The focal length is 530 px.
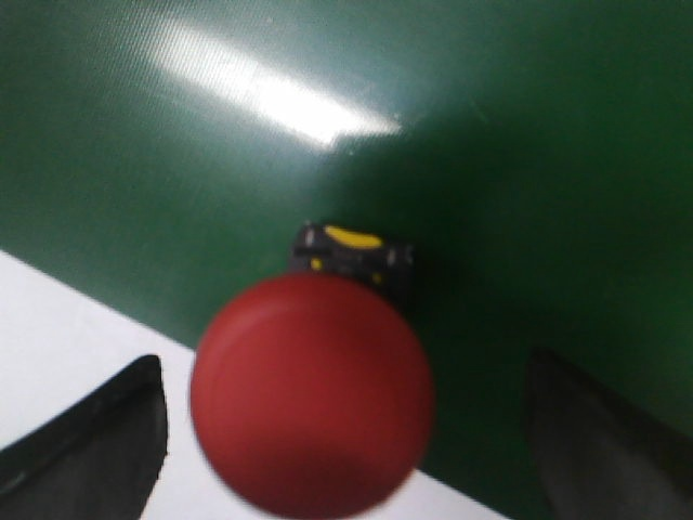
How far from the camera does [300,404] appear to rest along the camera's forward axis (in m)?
0.084

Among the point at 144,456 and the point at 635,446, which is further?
the point at 144,456

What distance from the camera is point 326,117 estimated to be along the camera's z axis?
14.9 cm

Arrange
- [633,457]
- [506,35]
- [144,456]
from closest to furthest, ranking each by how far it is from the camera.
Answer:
[633,457] → [144,456] → [506,35]

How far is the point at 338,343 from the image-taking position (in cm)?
8.5

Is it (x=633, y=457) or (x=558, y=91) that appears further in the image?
(x=558, y=91)

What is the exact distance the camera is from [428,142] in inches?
5.78

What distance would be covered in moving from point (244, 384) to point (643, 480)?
5.9 cm

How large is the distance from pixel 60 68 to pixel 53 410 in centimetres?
16.9

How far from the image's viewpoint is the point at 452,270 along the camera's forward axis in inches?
5.97

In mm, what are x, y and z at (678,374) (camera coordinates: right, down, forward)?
(93, 35, 149)

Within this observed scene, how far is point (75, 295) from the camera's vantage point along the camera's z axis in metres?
0.242

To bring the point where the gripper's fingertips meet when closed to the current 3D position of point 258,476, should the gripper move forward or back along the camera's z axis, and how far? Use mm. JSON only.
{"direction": "back", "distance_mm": 30}

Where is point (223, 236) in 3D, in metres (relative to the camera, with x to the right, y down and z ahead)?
(-0.035, -0.003, 0.157)

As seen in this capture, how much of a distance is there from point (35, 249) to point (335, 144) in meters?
0.098

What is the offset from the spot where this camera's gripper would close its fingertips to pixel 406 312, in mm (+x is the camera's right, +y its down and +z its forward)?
(15, -13, 38)

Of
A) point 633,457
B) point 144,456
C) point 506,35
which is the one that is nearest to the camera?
point 633,457

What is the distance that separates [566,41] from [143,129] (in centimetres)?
11.8

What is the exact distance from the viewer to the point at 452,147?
14.6 centimetres

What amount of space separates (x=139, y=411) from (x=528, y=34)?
0.128 meters

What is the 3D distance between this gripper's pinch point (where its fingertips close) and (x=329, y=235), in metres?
0.041

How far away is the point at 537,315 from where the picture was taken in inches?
5.94

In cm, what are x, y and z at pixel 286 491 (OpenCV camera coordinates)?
(-0.9, 3.9, 8.6)

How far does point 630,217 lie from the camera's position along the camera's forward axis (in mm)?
144

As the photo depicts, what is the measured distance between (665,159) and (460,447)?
0.321ft

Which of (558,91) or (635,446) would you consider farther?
(558,91)

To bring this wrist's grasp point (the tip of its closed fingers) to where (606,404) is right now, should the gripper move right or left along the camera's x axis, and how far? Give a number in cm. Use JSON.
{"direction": "right", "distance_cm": 4.0}
